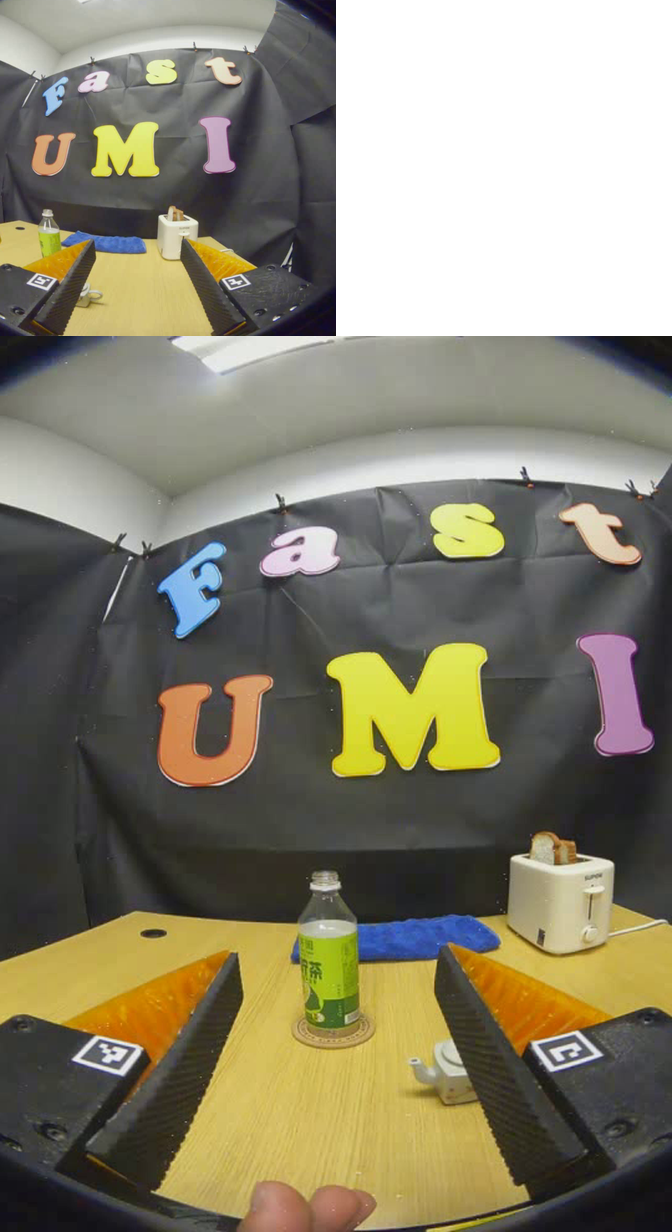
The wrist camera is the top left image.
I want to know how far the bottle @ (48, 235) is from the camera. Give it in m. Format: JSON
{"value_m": 0.309}
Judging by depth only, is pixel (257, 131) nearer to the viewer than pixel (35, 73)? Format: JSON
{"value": true}
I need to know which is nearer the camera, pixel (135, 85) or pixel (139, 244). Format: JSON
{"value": "pixel (139, 244)"}
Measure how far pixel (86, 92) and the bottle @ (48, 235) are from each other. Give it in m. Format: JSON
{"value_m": 1.063}
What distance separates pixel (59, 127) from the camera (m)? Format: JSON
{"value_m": 0.897}
